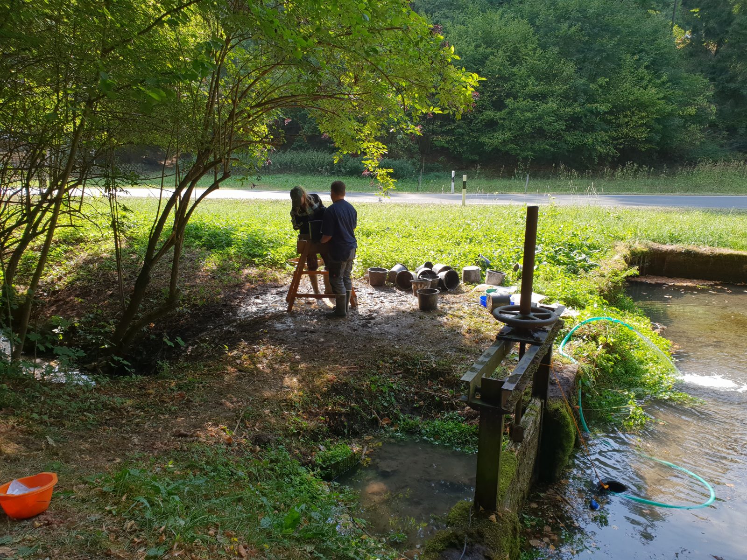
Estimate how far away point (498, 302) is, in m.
6.04
